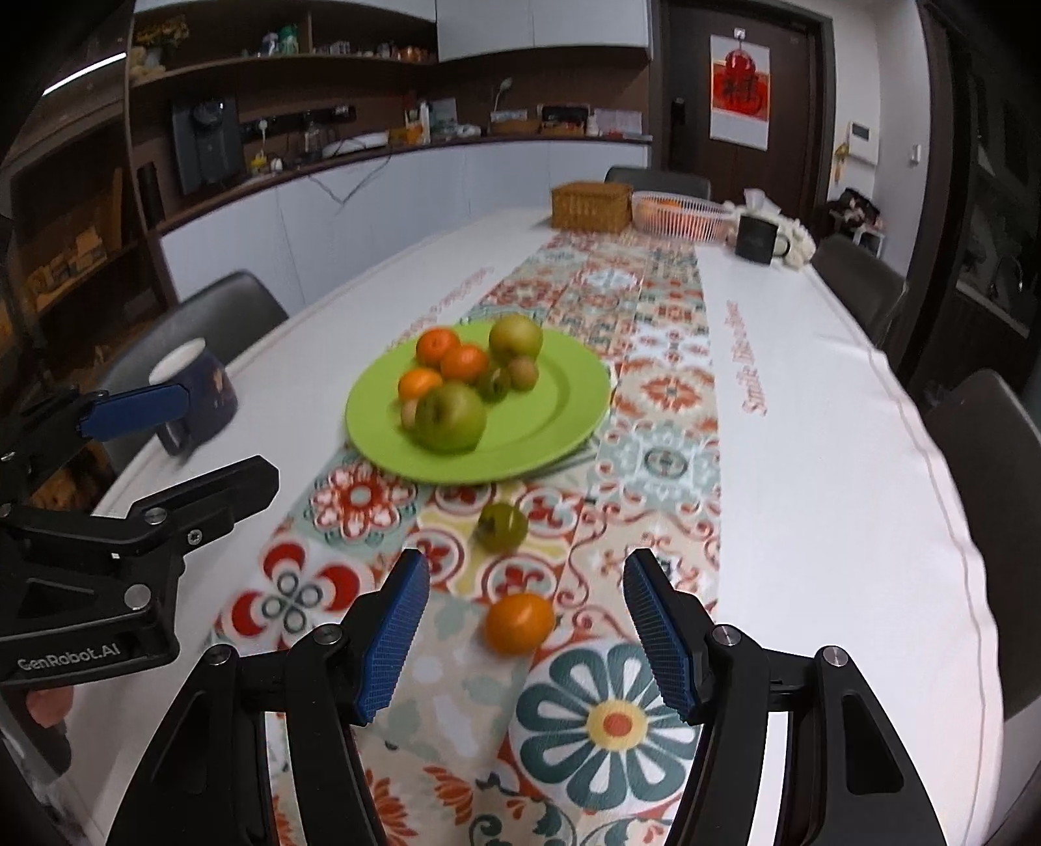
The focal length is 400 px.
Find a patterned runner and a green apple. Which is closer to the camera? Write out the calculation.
Patterned runner: at (561, 744), depth ≈ 15.0 cm
Green apple: at (449, 412), depth ≈ 25.9 cm
Compare the depths: 15.0 < 25.9
Answer: patterned runner
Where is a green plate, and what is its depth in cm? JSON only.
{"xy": [537, 427], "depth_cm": 30.4}
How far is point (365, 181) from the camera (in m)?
1.092
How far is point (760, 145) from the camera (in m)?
1.422
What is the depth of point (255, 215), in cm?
76.7
